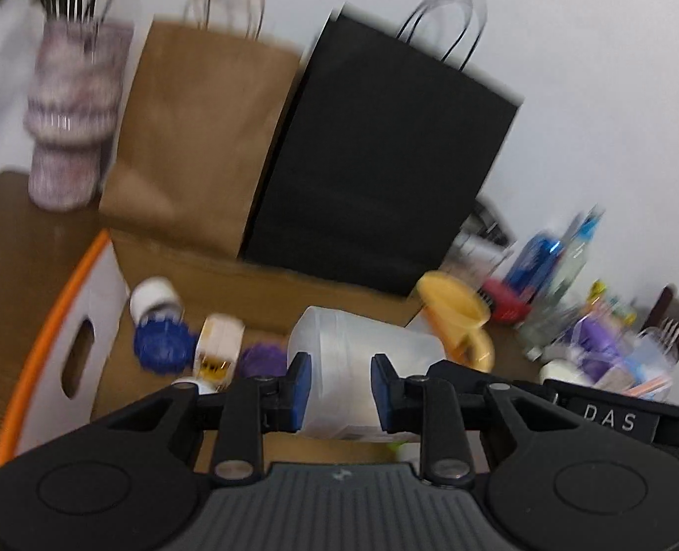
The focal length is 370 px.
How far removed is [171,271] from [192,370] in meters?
0.09

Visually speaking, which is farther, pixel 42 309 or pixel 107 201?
pixel 107 201

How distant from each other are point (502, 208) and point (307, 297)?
1.429 ft

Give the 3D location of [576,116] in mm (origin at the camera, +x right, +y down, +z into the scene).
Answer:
(432, -290, 525)

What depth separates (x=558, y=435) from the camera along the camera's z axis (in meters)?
0.06

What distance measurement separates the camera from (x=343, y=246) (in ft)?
1.53

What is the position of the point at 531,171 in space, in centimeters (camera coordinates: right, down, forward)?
(34.4, -18.5, 57.8)

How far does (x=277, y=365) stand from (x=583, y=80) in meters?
0.67

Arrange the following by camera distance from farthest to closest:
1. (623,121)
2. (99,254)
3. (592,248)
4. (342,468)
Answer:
(592,248)
(623,121)
(99,254)
(342,468)

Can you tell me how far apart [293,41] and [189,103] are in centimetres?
16.1

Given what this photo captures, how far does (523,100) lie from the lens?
19.80 inches

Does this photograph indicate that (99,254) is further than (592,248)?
No

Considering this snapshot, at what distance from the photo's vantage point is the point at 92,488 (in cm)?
4.6

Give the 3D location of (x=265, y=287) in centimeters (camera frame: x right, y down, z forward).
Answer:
(-6.9, 1.1, 34.0)

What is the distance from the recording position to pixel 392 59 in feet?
1.18

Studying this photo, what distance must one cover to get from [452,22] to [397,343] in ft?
1.59

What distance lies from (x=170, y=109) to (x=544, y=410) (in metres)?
0.47

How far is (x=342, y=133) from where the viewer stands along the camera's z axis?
396 mm

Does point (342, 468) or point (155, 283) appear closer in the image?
point (342, 468)

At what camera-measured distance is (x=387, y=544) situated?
4.2cm

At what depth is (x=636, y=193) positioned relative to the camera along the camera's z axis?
2.092 feet

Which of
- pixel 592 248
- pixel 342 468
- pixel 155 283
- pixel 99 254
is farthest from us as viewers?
pixel 592 248

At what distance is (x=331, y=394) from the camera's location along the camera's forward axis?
15.0 centimetres
